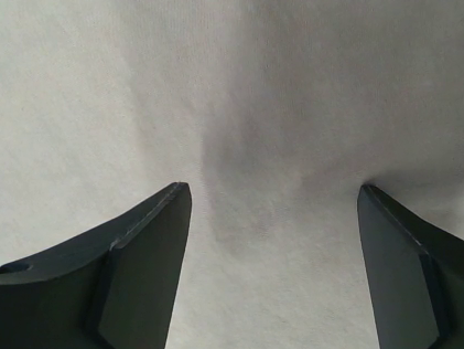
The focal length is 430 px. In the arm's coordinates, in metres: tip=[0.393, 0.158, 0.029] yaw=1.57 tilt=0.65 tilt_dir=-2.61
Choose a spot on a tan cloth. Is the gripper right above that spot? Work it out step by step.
Tan cloth: at (271, 43)
Where the gripper would land: (284, 181)
Gap right in the image ~ -0.004 m
Gap up in the image ~ 0.050 m
Image right, in the arm's axes = (cos(yaw), sin(yaw)) = (cos(1.57), sin(1.57)) = (0.001, 1.000)
Image up, in the arm's axes = (-sin(yaw), cos(yaw)) = (-1.000, 0.001)
Move = gap right * image right + gap up * image up = -0.004 * (0.001, 1.000) + 0.050 * (-1.000, 0.001) = (-0.050, -0.004) m
New position = tip + move = (0.393, 0.158) + (-0.050, -0.004) = (0.343, 0.154) m
Length of the move = sqrt((-0.050)**2 + (-0.004)**2) = 0.050 m
Lined up (within 0.02 m)? 0.050 >= 0.02, so no
